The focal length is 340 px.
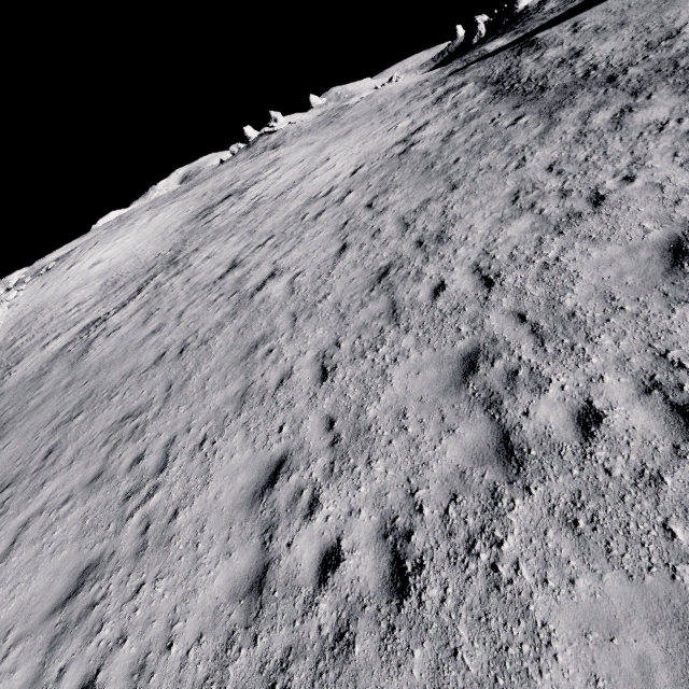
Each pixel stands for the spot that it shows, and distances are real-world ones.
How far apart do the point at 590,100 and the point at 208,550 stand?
16584 millimetres

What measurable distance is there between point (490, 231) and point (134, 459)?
10.4 metres

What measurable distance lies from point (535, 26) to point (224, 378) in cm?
3508

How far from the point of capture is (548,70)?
15.3 meters

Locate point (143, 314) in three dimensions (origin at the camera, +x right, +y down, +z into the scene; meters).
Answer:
(-8.65, -1.28, 14.84)

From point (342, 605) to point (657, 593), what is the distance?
341cm

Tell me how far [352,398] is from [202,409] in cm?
411

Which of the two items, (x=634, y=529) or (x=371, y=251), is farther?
(x=371, y=251)

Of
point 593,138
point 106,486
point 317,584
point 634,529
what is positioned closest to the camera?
point 634,529

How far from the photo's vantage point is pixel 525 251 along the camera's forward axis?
7.70m

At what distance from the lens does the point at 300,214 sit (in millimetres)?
15523

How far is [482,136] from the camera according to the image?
43.2 ft

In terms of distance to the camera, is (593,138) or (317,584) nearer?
(317,584)

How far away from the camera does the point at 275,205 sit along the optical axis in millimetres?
18375

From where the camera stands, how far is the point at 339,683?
3939mm

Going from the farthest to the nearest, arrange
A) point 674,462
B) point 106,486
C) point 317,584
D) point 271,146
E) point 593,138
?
point 271,146 > point 593,138 > point 106,486 > point 317,584 > point 674,462

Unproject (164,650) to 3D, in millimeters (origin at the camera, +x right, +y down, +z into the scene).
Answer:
(-2605, 4424, 4977)

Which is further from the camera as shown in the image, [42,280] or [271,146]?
[271,146]

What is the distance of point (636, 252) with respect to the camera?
6.43 meters

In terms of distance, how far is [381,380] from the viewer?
6.84 meters

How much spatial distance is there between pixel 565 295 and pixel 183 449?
857 cm

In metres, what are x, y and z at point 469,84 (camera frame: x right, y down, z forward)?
(7.14, -14.81, 19.62)

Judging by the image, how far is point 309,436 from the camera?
661cm
